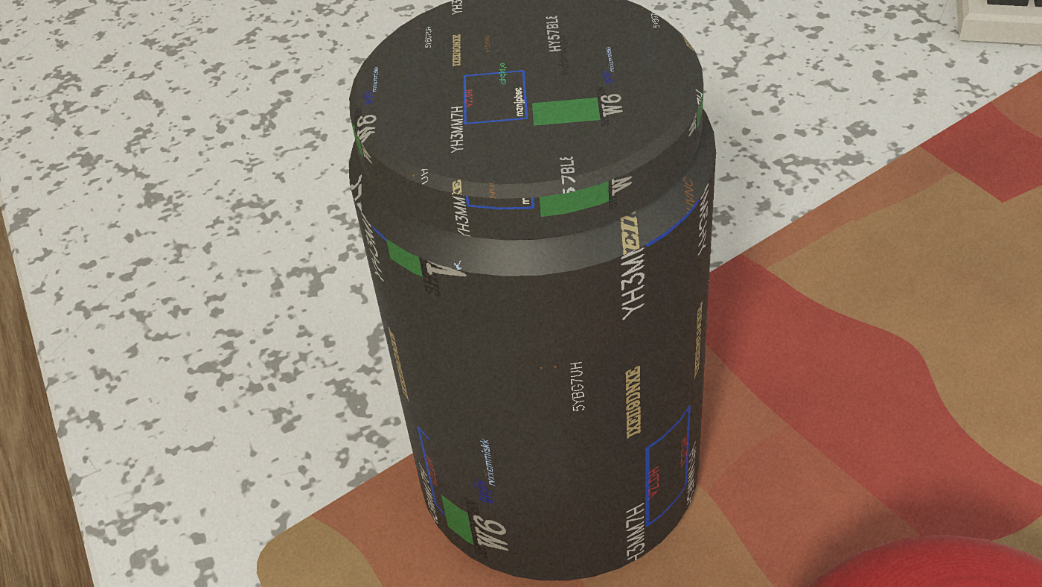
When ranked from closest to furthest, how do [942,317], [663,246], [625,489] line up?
1. [663,246]
2. [625,489]
3. [942,317]

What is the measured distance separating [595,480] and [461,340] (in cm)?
5.9

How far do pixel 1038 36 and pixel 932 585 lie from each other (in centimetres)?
32.9

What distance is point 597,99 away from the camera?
245mm

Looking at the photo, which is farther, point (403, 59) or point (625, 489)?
point (625, 489)

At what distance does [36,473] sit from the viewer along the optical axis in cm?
145.8

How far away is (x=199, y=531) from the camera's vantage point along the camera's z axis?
35.2 centimetres

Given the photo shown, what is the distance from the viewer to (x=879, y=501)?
34.0 centimetres

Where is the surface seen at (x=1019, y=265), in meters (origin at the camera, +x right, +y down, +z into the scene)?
(0.172, -0.010, 0.402)

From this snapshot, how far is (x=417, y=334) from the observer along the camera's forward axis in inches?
10.52

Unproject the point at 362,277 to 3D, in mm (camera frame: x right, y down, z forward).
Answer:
(-58, -6, 425)

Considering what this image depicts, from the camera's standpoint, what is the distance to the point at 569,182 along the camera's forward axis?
0.228 m

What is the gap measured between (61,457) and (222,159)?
1124 mm

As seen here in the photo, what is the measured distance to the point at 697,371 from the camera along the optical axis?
0.977 feet

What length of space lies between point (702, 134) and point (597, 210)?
4.2 centimetres

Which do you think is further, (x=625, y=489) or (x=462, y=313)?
(x=625, y=489)

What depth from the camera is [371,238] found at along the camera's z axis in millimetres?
259

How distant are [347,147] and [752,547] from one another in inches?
9.50

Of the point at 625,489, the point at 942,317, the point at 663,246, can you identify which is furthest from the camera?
the point at 942,317

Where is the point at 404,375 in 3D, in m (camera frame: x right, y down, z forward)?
(-0.029, 0.020, 0.289)

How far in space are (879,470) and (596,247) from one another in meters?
0.155

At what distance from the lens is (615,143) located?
0.770ft
